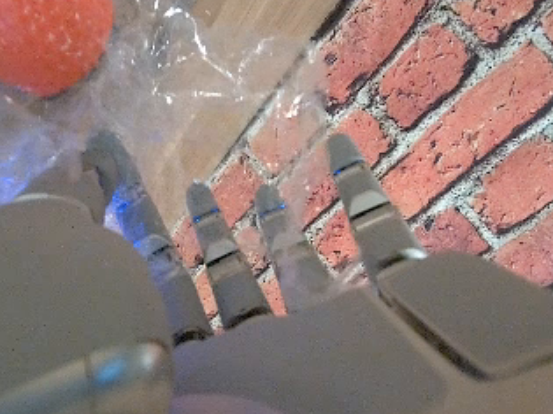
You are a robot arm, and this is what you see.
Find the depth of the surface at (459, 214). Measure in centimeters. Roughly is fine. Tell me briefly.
The z-distance from the camera to the surface at (459, 214) is 45 cm.
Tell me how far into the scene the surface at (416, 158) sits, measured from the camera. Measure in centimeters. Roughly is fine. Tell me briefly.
Seen from the camera, the surface at (416, 158) lies at a depth of 45 cm.
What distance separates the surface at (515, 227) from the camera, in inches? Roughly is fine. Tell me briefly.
Seen from the camera, the surface at (515, 227) lies at a depth of 17 in.
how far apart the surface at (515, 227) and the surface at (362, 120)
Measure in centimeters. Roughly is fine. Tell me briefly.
The surface at (515, 227) and the surface at (362, 120) are 18 cm apart.
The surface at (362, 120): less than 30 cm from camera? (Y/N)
N
